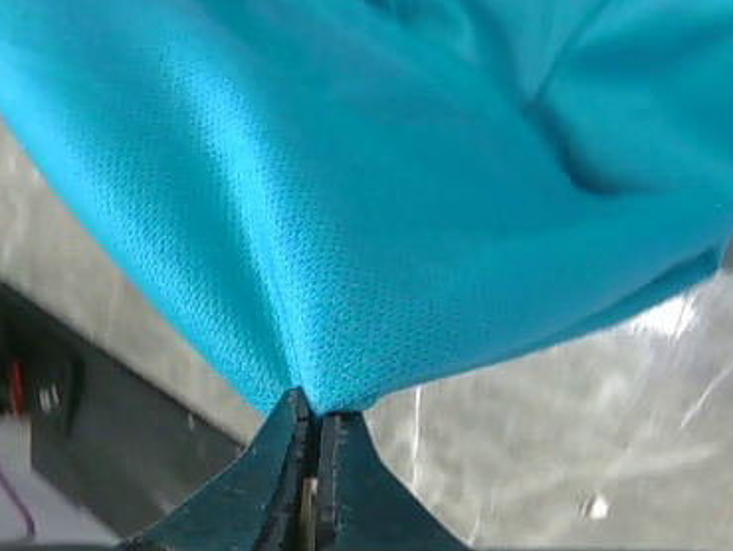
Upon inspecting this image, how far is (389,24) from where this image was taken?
30.7cm

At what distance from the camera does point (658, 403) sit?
28.6 cm

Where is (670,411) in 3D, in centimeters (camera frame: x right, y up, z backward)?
(11.1, -5.0, -28.4)

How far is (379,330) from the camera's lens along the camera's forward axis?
140mm

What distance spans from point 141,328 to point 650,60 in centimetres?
32.9

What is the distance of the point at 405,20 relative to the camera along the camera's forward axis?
30.8 cm

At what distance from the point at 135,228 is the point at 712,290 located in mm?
199

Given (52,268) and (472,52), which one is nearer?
(472,52)

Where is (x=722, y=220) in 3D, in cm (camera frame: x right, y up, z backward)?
(11.0, 1.7, -24.3)

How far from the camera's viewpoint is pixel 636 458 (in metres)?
0.29

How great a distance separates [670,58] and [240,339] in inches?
7.35

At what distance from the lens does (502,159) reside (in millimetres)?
251

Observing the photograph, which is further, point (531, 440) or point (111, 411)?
point (111, 411)

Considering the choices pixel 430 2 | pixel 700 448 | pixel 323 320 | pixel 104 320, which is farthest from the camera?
pixel 104 320

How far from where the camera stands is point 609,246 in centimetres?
20.6

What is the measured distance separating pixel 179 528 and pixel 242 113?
0.354 feet

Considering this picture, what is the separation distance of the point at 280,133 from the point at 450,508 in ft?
0.77

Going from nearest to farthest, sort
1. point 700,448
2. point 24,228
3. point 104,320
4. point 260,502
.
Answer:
point 260,502, point 700,448, point 104,320, point 24,228

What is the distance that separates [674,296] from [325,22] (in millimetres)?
162

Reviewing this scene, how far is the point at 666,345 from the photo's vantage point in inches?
11.07

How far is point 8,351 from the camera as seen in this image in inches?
21.64

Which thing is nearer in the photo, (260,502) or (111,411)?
(260,502)

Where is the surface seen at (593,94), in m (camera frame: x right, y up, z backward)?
(0.079, 0.063, -0.276)
